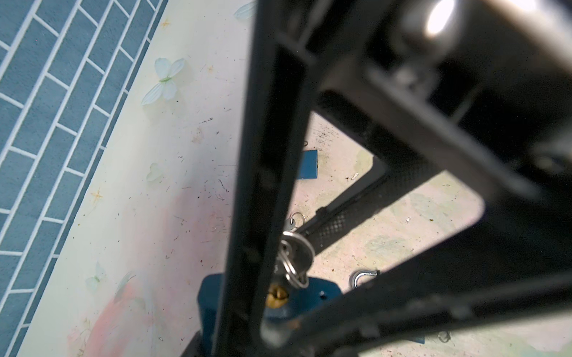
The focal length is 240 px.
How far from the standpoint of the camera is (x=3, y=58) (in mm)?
329

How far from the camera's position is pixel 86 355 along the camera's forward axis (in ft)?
1.121

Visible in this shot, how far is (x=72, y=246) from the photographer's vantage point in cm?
41.5

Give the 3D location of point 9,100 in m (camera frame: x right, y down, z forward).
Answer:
(-0.415, -0.111, 0.339)

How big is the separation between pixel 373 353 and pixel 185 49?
0.574 metres

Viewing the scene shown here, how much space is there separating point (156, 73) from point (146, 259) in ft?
1.166

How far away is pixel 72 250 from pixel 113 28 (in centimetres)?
40.7

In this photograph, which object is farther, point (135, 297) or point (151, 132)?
point (151, 132)

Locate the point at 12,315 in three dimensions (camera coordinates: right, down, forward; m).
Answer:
(-0.482, 0.223, 0.366)

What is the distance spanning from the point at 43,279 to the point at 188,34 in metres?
0.530

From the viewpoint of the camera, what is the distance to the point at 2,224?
344 millimetres

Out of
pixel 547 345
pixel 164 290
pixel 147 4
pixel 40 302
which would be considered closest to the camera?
pixel 547 345

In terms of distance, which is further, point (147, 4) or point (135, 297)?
point (147, 4)

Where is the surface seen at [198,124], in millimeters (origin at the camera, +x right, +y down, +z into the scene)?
(-159, -89, 429)

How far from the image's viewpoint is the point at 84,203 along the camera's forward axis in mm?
441

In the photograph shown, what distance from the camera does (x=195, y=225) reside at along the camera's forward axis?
14.44 inches

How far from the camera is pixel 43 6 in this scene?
1.200ft

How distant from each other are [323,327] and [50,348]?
0.571 meters

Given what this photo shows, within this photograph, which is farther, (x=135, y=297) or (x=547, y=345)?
(x=135, y=297)

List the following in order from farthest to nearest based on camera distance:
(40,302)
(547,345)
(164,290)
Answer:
1. (40,302)
2. (164,290)
3. (547,345)

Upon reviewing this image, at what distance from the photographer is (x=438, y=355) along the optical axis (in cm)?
24.9

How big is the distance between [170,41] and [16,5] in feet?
0.761

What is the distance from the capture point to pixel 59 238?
422 millimetres
